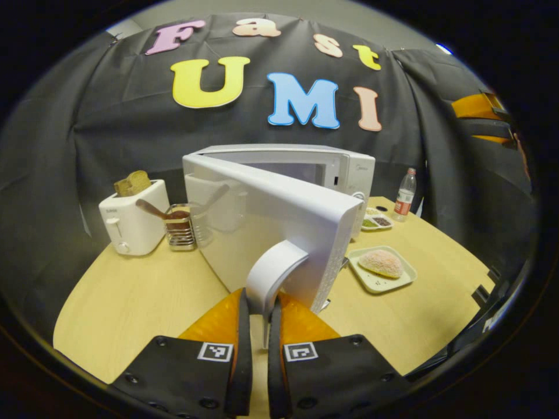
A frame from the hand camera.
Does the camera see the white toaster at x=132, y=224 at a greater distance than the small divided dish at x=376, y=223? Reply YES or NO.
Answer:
NO.
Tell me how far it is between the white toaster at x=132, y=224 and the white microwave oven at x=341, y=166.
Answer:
52.3cm.
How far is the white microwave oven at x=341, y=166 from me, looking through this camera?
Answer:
42.1cm.
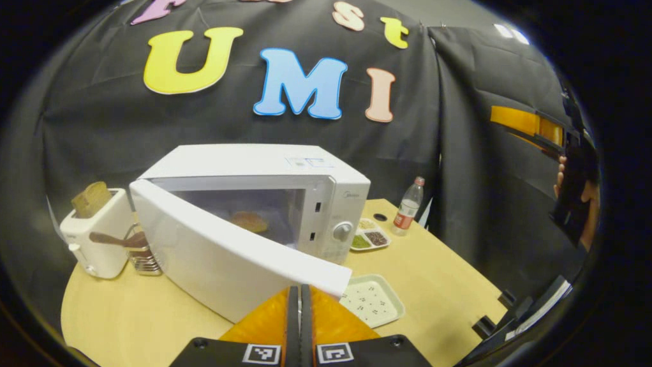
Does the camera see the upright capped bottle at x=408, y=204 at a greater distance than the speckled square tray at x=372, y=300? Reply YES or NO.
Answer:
YES.
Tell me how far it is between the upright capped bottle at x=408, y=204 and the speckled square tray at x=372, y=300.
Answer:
37.3cm.
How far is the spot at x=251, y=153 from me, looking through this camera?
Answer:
45.6cm.
